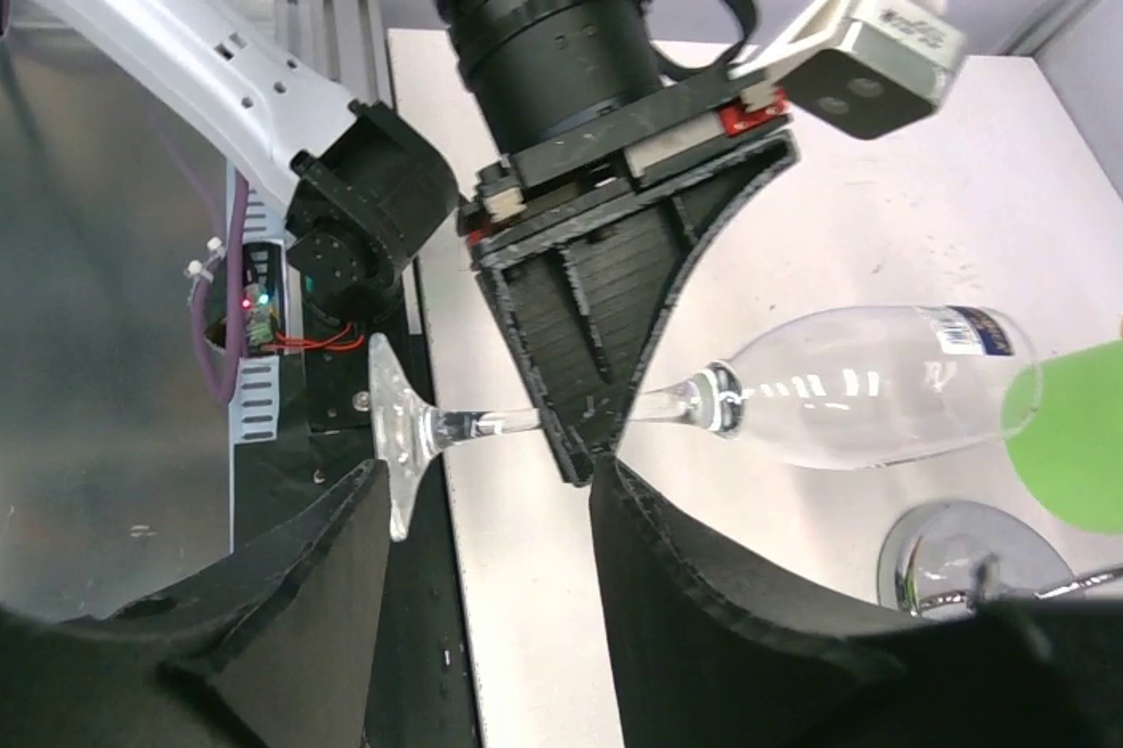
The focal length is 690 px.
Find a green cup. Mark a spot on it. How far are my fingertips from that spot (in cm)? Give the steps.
Where the fingertips would meet: pixel (491, 471), depth ≈ 14.9 cm
Green cup: pixel (1090, 453), depth ≈ 27.5 cm
Forward = object depth − fingertip depth = 27.5 − 14.9 = 12.6 cm
Right of the fingertips ≈ 24.1 cm
Down from the fingertips ≈ 0.8 cm
Straight-line distance = √(forward² + right² + down²) = √(12.6² + 24.1² + 0.8²) = 27.2 cm
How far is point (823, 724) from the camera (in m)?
0.052
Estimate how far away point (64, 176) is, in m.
0.482
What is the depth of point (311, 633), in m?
0.086
